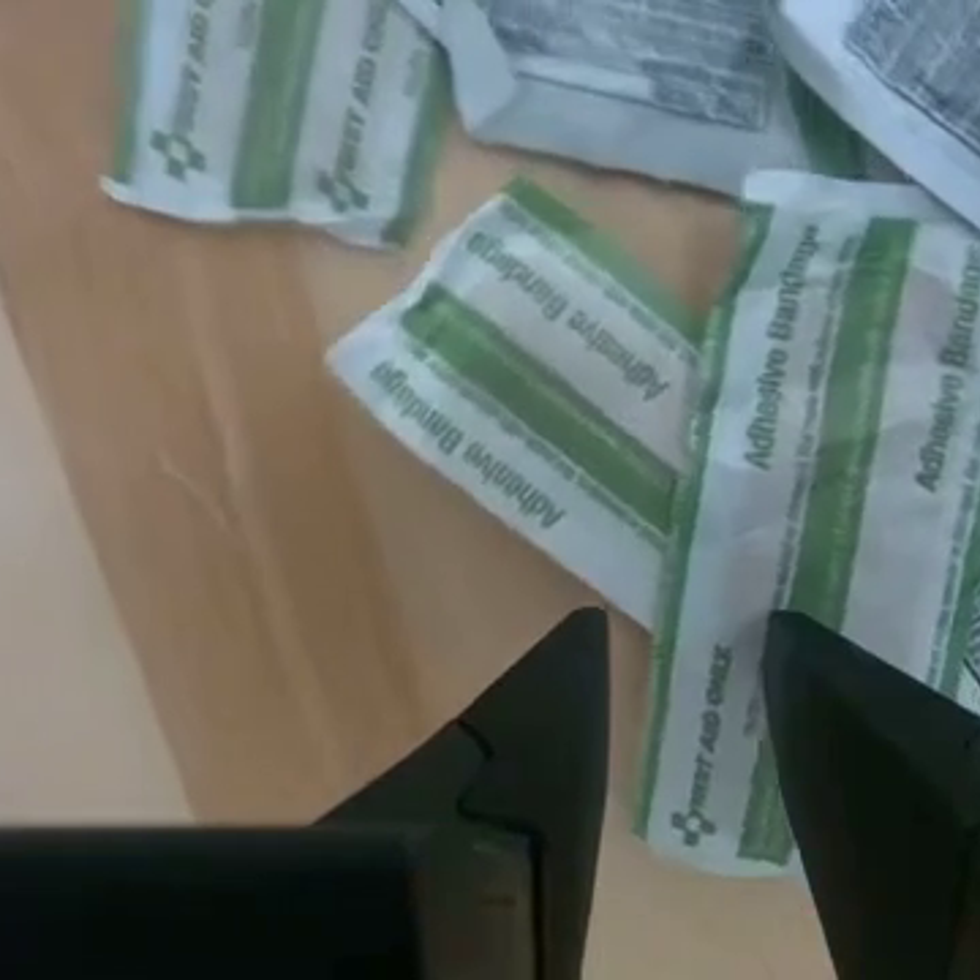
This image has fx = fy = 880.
[request] Swinging the camera right or left would put the white packet at (281, 126) closer to the centre of view. Which is it?
[reply] left
[request] Ranked by vertical place in the image, with rank 1 nearest the top edge, which of the white packet at (281, 126) or the green-striped packet at (515, 368) has the higher-numbered rank?
[reply] the green-striped packet
[request] Nudging the white packet at (281, 126) so it sits nearer the image's vertical centre line means moving it which way, left or right?
[reply] right
[request] Which of the white packet at (281, 126) or the green-striped packet at (515, 368) has the larger y coordinate if y increases downward in the image?
[reply] the green-striped packet
